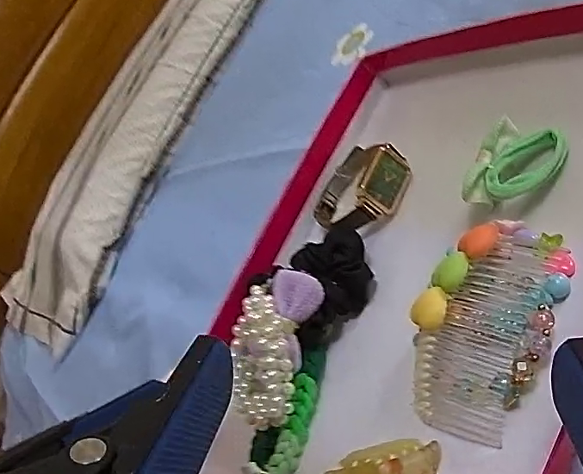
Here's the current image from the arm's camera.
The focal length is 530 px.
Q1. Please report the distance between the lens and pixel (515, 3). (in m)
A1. Its depth is about 0.287 m.

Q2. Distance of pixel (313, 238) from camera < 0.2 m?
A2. no

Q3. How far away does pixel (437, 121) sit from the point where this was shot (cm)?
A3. Maybe 29.1 cm.

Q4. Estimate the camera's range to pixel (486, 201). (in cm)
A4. It's roughly 22.1 cm from the lens.

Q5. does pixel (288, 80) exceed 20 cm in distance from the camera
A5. yes

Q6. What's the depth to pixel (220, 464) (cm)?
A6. Roughly 27.9 cm from the viewpoint.

